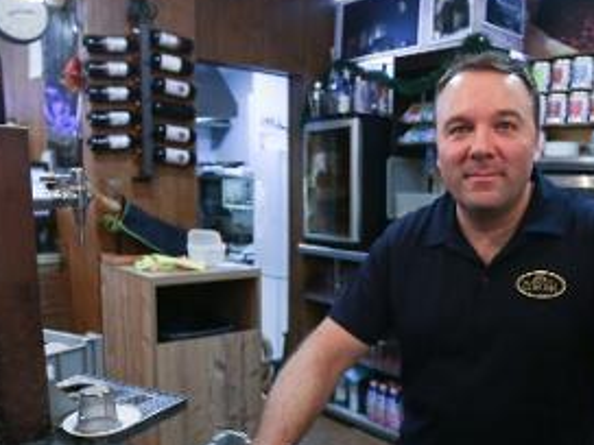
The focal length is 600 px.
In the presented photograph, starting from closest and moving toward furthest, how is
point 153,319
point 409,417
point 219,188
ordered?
1. point 409,417
2. point 153,319
3. point 219,188

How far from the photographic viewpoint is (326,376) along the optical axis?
4.29 feet

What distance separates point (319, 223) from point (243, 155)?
48.6 inches

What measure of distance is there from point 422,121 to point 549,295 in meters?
2.49

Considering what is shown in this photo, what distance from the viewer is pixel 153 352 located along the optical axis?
277 centimetres

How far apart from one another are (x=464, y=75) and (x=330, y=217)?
8.96 ft

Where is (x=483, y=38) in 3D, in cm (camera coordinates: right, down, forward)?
(99, -97, 308)

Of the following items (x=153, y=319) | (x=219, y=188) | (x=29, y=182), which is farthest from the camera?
(x=219, y=188)

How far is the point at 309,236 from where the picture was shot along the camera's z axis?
13.8 ft

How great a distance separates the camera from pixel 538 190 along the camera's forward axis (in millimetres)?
1360

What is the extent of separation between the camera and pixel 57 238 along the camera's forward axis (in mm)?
3763

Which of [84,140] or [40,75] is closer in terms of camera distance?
[84,140]

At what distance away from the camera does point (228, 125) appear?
5.33 metres

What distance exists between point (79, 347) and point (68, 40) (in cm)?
249

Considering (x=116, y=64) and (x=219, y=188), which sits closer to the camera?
(x=116, y=64)

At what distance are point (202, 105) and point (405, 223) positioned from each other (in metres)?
3.94

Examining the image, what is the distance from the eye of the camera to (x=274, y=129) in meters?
4.52

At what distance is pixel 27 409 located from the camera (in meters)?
1.09

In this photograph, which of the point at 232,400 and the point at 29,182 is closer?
the point at 29,182

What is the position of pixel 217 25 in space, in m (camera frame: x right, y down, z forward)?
(-0.47, -1.23, 3.93)

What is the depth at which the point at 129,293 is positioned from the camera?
117 inches

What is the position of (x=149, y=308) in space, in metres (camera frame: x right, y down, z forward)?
(-0.63, 0.39, 2.77)

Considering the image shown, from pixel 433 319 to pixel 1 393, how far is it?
83 cm
